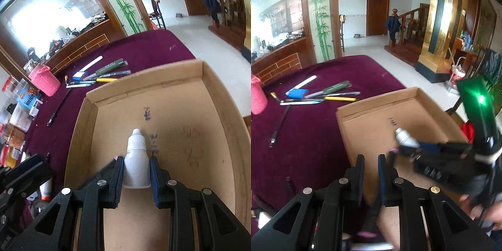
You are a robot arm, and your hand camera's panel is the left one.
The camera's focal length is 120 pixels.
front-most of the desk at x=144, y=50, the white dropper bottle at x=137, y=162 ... white dropper bottle
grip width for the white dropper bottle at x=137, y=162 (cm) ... 2.4
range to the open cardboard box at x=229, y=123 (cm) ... 9.7
